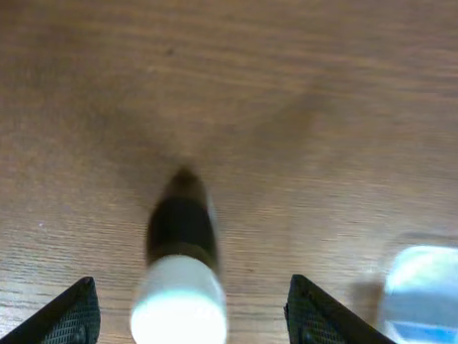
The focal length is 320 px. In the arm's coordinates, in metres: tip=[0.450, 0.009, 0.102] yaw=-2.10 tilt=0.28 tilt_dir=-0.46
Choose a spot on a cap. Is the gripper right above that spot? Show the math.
Cap: at (178, 309)
Where the gripper would land: (193, 287)
Error right in the image ~ -0.005 m
Error up in the image ~ -0.005 m
Image right, in the arm's axes = (cos(yaw), sin(yaw)) = (cos(-2.10), sin(-2.10)) = (-0.505, -0.863)
Image up, in the arm's axes = (-sin(yaw), cos(yaw)) = (0.863, -0.505)
Move = error right * image right + error up * image up = -0.005 * (-0.505, -0.863) + (-0.005) * (0.863, -0.505) = (-0.002, 0.007) m
Goal = tip + move = (0.450, 0.009) + (-0.002, 0.007) = (0.448, 0.016) m
Distance to move = sqrt((-0.002)**2 + 0.007**2) = 0.007 m
Lined up (within 0.02 m)? 0.007 < 0.02, so yes
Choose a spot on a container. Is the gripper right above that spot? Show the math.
Container: at (452, 296)
Where the gripper would land: (193, 287)
Error right in the image ~ 0.176 m
Error up in the image ~ -0.066 m
Image right, in the arm's axes = (cos(yaw), sin(yaw)) = (cos(-2.10), sin(-2.10)) = (-0.505, -0.863)
Image up, in the arm's axes = (-sin(yaw), cos(yaw)) = (0.863, -0.505)
Move = error right * image right + error up * image up = 0.176 * (-0.505, -0.863) + (-0.066) * (0.863, -0.505) = (-0.146, -0.119) m
Goal = tip + move = (0.450, 0.009) + (-0.146, -0.119) = (0.304, -0.110) m
Distance to move = sqrt((-0.146)**2 + (-0.119)**2) = 0.188 m
Lined up (within 0.02 m)? 0.188 >= 0.02, so no
